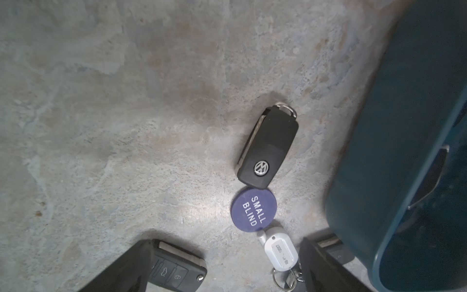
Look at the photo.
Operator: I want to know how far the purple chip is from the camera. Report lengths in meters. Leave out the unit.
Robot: 0.159
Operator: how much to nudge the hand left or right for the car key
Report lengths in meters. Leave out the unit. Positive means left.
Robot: -0.032
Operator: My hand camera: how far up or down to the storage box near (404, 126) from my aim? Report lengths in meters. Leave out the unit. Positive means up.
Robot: 0.051
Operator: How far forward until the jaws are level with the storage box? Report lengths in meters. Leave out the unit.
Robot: 0.050
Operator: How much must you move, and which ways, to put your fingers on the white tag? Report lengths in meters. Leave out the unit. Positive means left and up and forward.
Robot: -0.054, -0.076, 0.045
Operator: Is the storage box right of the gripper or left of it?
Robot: right
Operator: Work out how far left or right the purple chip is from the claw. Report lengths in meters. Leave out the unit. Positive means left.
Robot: -0.025
